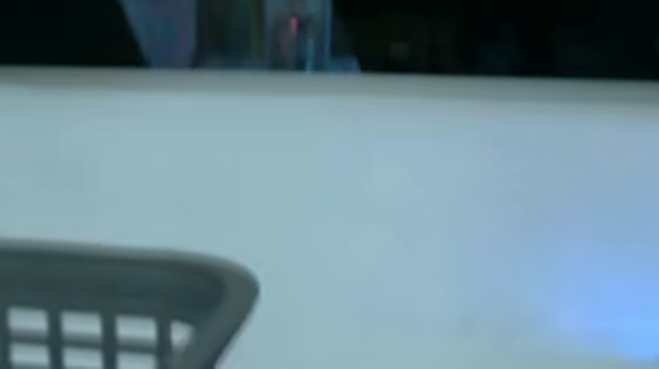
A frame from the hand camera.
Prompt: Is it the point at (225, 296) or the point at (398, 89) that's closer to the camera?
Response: the point at (225, 296)

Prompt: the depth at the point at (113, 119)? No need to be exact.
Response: 27 in

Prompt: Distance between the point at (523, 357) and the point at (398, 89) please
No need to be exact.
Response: 11 in

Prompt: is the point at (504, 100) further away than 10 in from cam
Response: yes

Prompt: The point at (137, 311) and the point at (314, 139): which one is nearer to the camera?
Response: the point at (137, 311)

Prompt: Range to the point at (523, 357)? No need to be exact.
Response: 26 in

